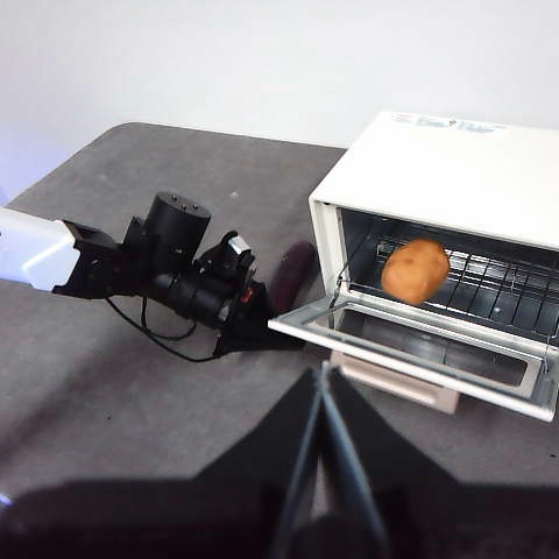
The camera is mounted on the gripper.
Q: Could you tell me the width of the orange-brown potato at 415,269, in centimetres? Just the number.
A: 6.7
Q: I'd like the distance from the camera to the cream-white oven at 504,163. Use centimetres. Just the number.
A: 58.6
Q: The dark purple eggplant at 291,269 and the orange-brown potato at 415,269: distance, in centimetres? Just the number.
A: 22.8
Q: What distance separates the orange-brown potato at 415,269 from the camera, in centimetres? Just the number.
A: 56.9
